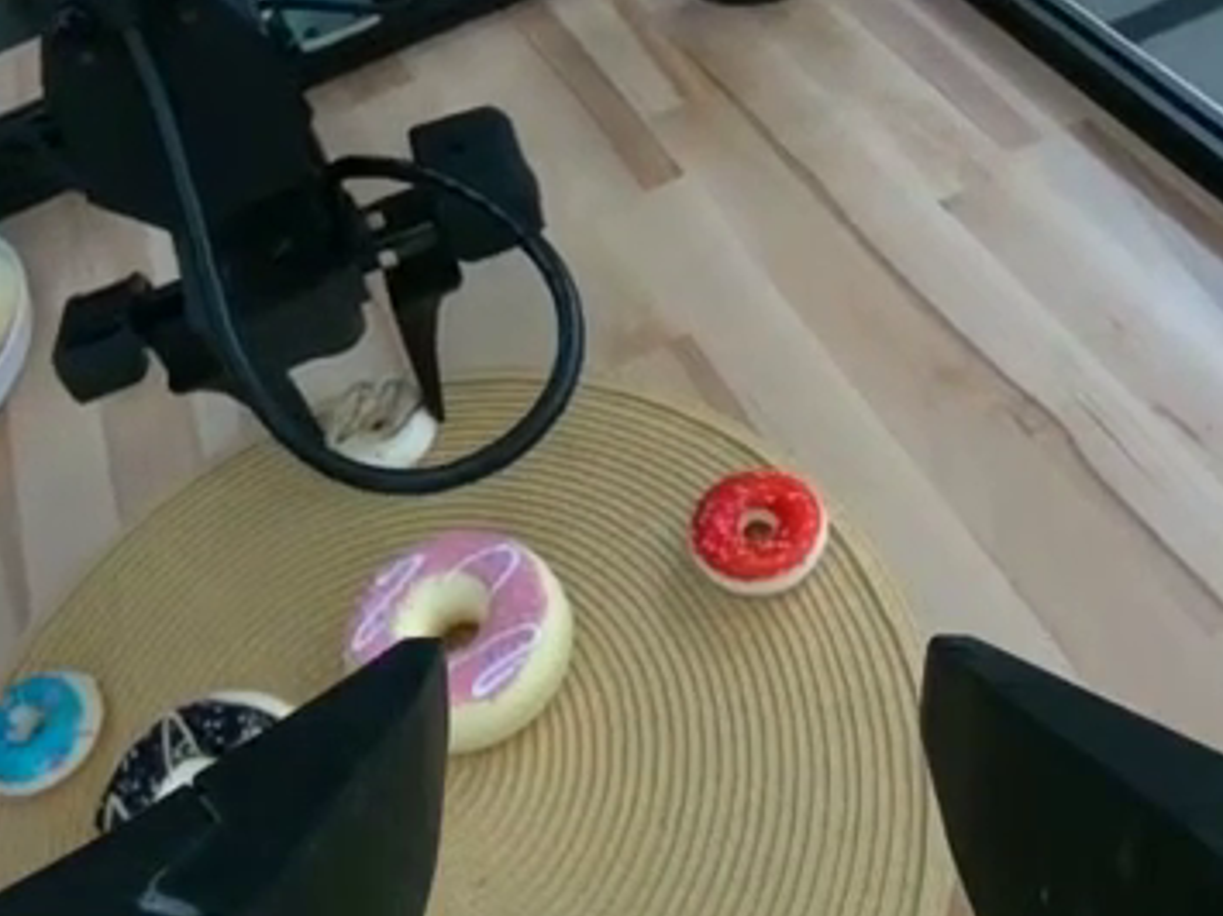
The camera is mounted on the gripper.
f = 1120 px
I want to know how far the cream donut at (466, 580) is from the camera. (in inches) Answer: Close to 15.9 in.
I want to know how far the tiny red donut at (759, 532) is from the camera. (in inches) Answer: Close to 16.1 in.
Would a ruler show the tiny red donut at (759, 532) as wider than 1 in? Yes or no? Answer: yes
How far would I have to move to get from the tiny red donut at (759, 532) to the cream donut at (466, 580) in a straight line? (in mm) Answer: Approximately 108 mm.
